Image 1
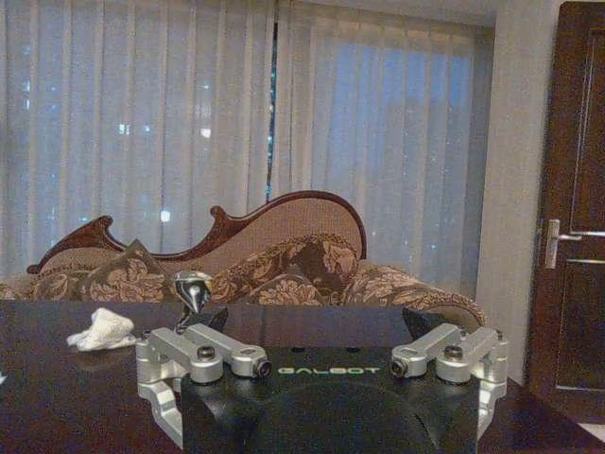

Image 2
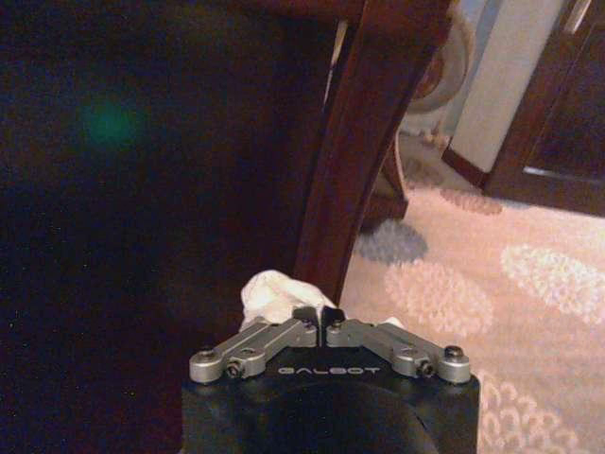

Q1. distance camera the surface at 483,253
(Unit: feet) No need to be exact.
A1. 4ft.

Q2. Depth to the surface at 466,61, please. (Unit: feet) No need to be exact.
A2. 3ft.

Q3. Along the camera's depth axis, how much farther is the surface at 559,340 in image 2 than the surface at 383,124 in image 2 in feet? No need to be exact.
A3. 2ft.

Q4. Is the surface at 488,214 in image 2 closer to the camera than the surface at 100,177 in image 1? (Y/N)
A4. Y.

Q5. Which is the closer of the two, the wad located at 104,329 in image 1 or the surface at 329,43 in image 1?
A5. The wad located at 104,329 in image 1.

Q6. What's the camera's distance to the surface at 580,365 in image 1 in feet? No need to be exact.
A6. 6ft.

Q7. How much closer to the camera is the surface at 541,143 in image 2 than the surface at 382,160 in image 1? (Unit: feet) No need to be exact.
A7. 3ft.

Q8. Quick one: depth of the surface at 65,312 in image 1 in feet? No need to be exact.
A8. 2ft.

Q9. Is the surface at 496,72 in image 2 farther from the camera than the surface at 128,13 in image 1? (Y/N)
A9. N.

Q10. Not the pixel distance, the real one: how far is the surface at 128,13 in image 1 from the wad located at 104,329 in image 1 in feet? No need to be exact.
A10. 8ft.

